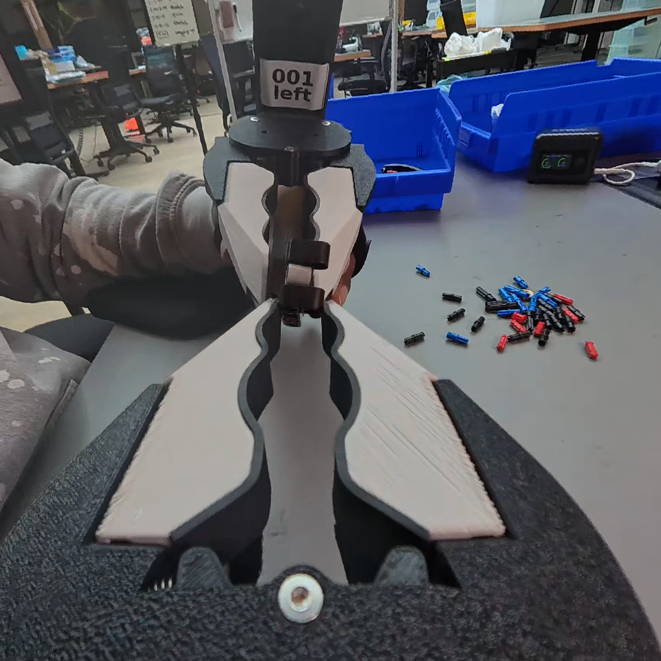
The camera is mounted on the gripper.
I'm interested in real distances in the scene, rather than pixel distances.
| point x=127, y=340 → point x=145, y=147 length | 523.9 centimeters |
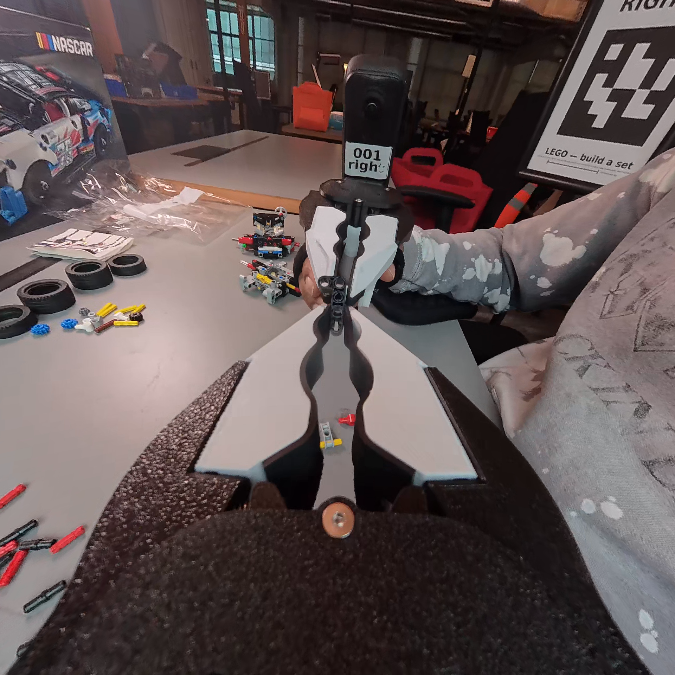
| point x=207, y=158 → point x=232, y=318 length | 78.8 centimeters |
